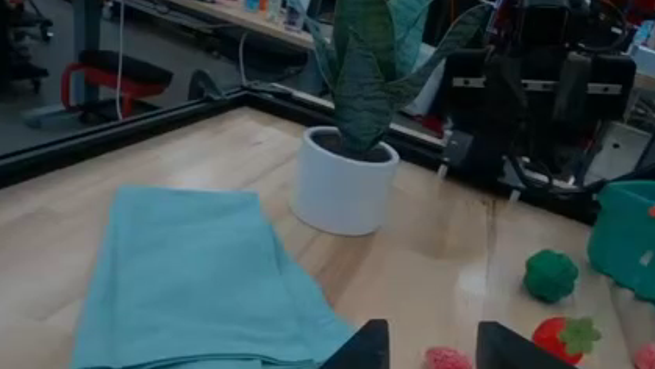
which direction does the light blue cloth @ column 208, row 319 need to go to line up with the gripper, right or left as seen in the picture?
Answer: Right
Moving the white pot @ column 341, row 196 toward the light blue cloth @ column 208, row 319: is that a move to the left or to the right in this view?
Answer: Left
which direction in depth does the light blue cloth @ column 208, row 319 travel to get to the white pot @ column 341, row 196: farther from the camera or closer to it?
Answer: Farther
As seen in the frame, should the white pot @ column 341, row 196 be carried up or down to reach the light blue cloth @ column 208, row 319?
Answer: Down
